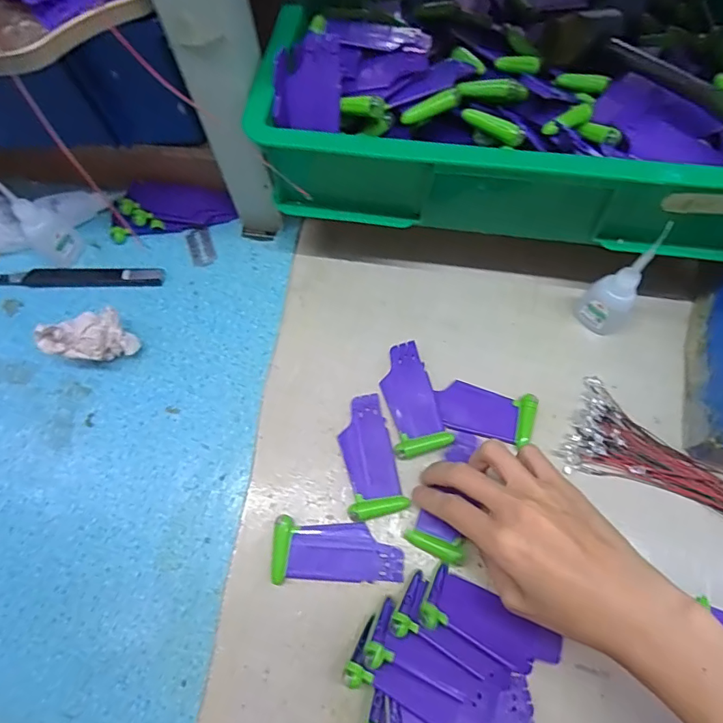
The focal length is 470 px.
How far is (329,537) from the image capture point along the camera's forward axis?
0.33 m

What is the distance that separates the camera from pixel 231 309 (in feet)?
1.34

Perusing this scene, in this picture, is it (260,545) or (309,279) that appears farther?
(309,279)

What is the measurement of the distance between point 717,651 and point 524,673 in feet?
0.38

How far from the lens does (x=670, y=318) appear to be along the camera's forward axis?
0.39 metres

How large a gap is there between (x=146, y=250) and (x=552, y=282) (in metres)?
0.36

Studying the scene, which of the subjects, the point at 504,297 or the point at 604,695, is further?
the point at 504,297

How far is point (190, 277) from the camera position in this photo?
422 millimetres

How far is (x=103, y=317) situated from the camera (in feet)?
1.23

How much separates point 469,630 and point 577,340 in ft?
0.76

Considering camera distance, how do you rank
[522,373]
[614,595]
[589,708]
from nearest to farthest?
[614,595], [589,708], [522,373]

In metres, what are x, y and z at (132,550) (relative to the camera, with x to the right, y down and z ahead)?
(-0.163, 0.135, 0.338)

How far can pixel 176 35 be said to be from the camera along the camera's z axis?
28.1 cm

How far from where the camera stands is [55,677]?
307 millimetres

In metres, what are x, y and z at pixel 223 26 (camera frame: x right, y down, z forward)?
(-0.079, -0.193, 0.276)

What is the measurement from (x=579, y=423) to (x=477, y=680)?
0.19 meters

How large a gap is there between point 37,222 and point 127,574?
287 mm

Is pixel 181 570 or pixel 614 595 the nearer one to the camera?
pixel 614 595

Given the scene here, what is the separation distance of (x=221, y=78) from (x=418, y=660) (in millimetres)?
389

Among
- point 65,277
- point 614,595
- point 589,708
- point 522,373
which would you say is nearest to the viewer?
point 614,595

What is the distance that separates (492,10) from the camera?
0.43 m

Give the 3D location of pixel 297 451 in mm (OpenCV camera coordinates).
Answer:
(-48, 69, 363)

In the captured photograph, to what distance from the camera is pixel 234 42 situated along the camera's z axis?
0.29 metres
